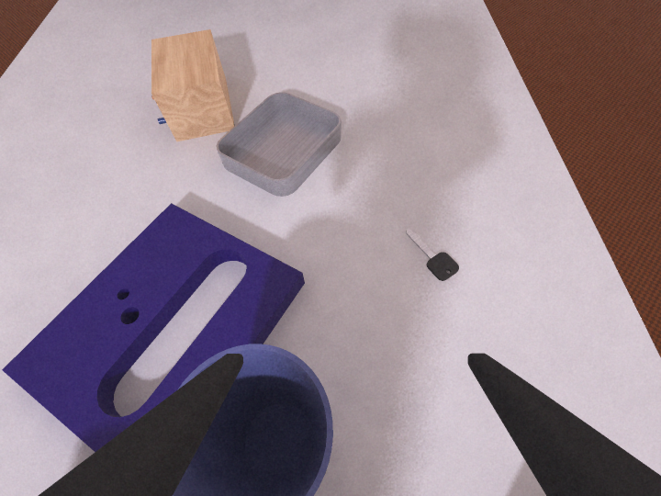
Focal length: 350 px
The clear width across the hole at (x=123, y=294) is 1 centimeter.
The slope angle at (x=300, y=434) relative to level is 0°.
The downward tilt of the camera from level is 59°.
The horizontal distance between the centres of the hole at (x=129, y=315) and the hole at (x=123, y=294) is 2 centimeters.
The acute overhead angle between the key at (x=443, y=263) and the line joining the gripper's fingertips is 55°.
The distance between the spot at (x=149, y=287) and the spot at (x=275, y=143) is 19 centimeters.
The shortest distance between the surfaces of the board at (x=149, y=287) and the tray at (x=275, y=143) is 6 centimeters.
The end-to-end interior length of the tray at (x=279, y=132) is 10 centimeters.
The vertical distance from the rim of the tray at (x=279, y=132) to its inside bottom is 2 centimeters.
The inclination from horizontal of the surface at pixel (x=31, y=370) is 0°.
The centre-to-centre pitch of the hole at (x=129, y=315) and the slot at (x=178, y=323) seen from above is 4 centimeters.
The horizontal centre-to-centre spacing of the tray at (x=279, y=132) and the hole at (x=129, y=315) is 21 centimeters.
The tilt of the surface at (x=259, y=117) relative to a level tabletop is 89°.
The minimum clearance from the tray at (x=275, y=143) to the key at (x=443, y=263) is 11 centimeters.
